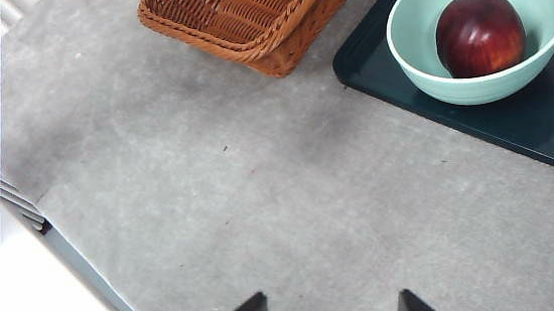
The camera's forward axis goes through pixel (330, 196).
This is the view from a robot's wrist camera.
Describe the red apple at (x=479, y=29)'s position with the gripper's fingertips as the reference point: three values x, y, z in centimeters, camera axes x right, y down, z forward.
(9.8, -14.0, 17.8)
